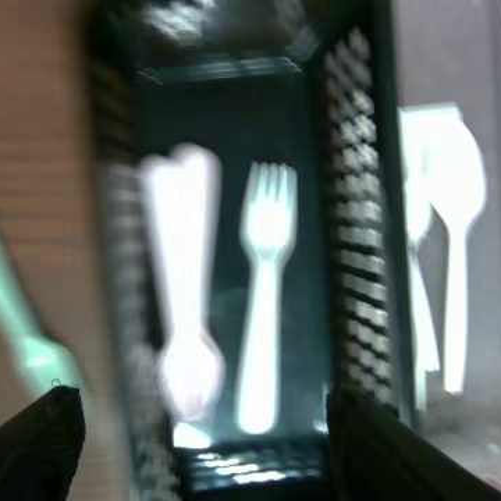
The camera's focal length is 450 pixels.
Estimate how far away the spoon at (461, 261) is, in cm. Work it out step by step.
Actual size ≈ 14.3 cm
Edge pixels: (452, 120), (467, 350)
Apparent size = √((467 - 452)² + (350 - 120)²) = 230 px
Distance from the camera = focal length · actual size / apparent size = 450 · 14.3 / 230 = 28.0 cm
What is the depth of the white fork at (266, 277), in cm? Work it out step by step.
Actual size ≈ 16.2 cm
Edge pixels: (260, 433), (271, 165)
Apparent size = √((271 - 260)² + (433 - 165)²) = 268 px
Distance from the camera = focal length · actual size / apparent size = 450 · 16.2 / 268 = 27.2 cm
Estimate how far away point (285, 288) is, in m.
0.268
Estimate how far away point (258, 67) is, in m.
0.253
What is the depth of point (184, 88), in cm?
25.6
